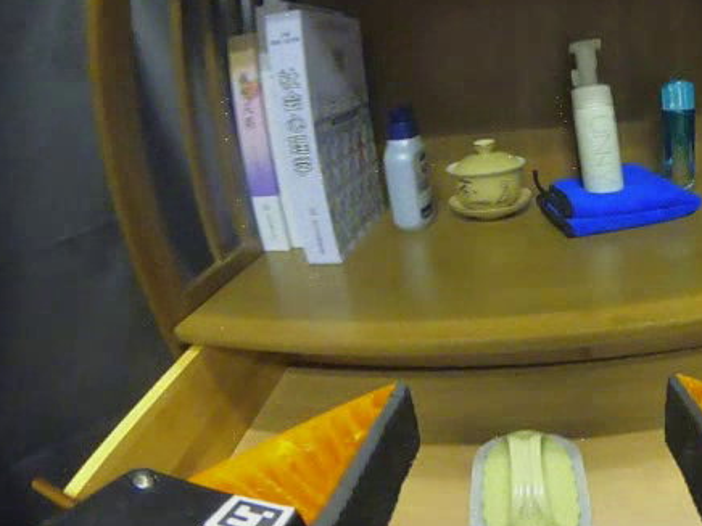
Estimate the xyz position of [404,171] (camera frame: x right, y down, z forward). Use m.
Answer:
(0.051, -0.101, 0.500)

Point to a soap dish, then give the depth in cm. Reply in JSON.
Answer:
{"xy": [530, 497], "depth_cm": 26.3}

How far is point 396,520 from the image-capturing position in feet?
1.057

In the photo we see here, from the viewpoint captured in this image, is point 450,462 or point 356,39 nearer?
point 450,462

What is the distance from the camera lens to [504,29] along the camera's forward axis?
523mm

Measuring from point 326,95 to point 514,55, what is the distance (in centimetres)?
24.2

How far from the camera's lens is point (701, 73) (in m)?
0.469

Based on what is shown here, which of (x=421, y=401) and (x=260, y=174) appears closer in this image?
(x=421, y=401)

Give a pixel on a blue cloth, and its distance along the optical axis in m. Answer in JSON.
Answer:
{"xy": [619, 200], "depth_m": 0.434}

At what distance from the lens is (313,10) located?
1.376 feet

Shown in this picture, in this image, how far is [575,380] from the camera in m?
0.406

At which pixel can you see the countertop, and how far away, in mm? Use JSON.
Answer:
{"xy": [517, 285], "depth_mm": 374}

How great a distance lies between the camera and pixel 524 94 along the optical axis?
550 millimetres

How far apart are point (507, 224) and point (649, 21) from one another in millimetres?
321

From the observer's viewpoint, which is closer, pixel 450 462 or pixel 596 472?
pixel 596 472

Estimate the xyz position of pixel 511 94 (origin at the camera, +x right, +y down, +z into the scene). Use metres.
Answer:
(0.179, -0.222, 0.555)

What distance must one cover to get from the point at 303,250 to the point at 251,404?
7.16 inches

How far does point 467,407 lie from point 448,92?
0.401 m

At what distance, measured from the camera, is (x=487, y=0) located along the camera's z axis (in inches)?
20.22

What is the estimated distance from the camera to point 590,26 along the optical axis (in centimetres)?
48.9
